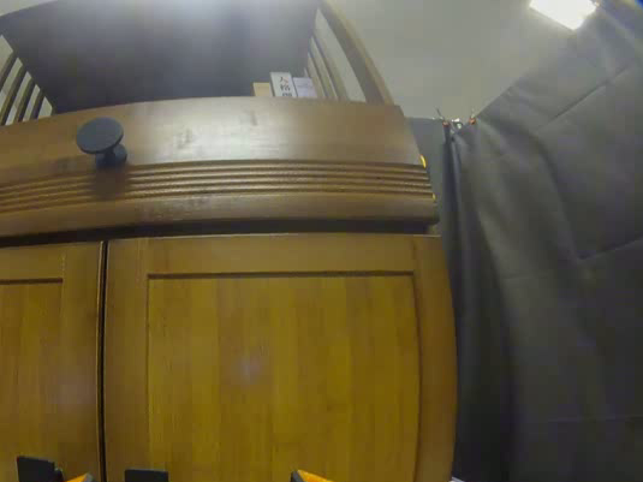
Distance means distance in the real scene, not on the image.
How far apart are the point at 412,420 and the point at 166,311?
207 millimetres

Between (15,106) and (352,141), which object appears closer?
(352,141)

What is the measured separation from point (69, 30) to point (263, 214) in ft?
2.017

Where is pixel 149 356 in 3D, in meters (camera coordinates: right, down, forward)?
(-0.117, 0.090, 0.235)

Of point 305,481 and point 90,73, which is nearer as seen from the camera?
point 305,481

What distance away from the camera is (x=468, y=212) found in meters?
1.009

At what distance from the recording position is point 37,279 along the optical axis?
0.759 ft

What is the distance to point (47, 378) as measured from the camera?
0.208 metres

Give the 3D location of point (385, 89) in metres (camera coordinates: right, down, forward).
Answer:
(0.083, -0.191, 0.401)

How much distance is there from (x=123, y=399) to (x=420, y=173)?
1.061 ft

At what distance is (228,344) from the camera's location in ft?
0.825

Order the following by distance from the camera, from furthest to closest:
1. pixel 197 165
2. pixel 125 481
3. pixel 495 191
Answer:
1. pixel 495 191
2. pixel 197 165
3. pixel 125 481

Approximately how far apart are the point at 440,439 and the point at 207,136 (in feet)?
1.109

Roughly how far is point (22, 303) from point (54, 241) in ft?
0.211

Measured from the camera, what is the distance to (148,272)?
0.257 m

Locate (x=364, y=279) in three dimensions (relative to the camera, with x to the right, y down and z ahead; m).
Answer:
(0.033, 0.032, 0.292)

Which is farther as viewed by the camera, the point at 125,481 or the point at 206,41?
the point at 206,41

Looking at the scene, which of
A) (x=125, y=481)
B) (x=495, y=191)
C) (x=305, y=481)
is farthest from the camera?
(x=495, y=191)

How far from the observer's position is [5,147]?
0.269 m

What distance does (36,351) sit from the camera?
0.698 ft

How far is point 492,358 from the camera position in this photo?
781 mm

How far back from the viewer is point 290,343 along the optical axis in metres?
0.262

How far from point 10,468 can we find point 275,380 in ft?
0.747
